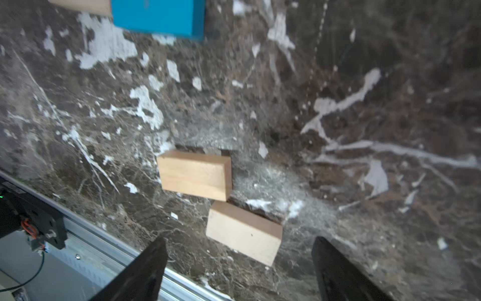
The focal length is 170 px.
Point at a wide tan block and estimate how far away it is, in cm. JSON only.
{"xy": [239, 229], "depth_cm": 13.2}
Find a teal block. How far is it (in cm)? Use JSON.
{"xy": [174, 17], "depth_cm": 10.0}
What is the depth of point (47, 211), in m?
0.246
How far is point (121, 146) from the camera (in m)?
0.168
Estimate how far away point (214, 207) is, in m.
0.139
